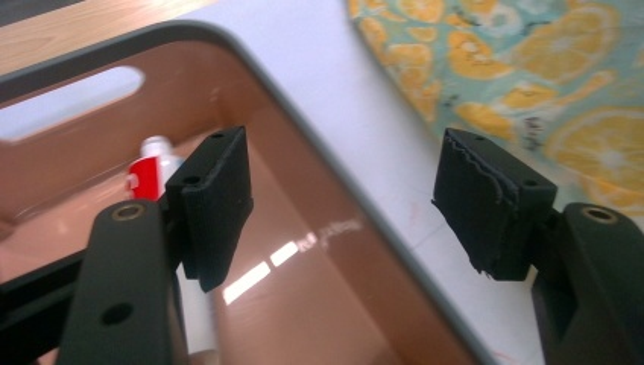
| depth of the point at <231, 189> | 9.1 cm |
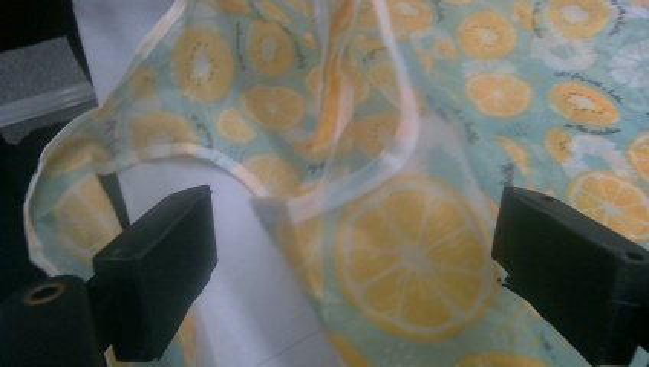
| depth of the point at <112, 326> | 6.2 cm |
